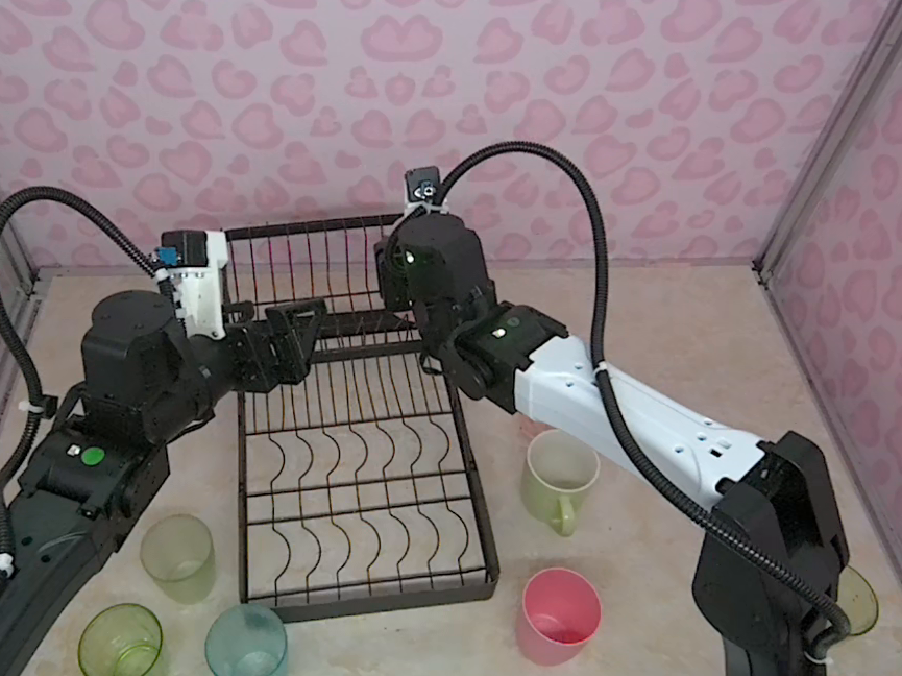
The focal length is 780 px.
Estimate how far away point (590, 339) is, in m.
0.613
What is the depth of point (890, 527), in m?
0.998
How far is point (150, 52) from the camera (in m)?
0.990
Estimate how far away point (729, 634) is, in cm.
54.2
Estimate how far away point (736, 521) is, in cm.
48.1
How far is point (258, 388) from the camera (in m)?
0.656
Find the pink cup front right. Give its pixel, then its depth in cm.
(560, 611), 85.9 cm
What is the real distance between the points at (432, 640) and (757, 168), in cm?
81.1
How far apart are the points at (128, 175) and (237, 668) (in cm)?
68.8
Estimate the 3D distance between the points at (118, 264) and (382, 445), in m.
0.547
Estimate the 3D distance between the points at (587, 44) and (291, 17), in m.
0.374
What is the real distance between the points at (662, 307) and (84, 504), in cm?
95.0
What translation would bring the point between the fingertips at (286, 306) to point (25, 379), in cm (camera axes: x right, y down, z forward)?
-18.1, 6.0, -15.5
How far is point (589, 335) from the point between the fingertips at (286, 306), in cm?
28.0
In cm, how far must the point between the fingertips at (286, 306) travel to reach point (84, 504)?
28.6
